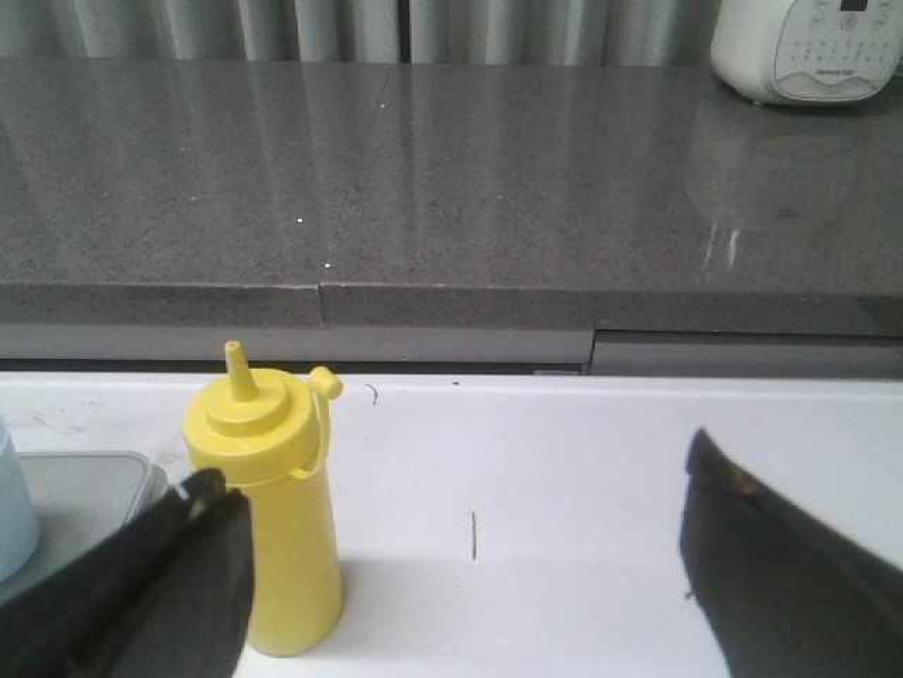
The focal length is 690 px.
> If you extend the line from the cup through the bottle seen at (258, 424) beyond the bottle seen at (258, 424), does it keep heading right or left horizontally?
right
> If the cup and the bottle seen at (258, 424) were swept leftward together in the camera's view, which of the cup or the bottle seen at (258, 424) would be at the back, liable to be bumped from behind?
the bottle
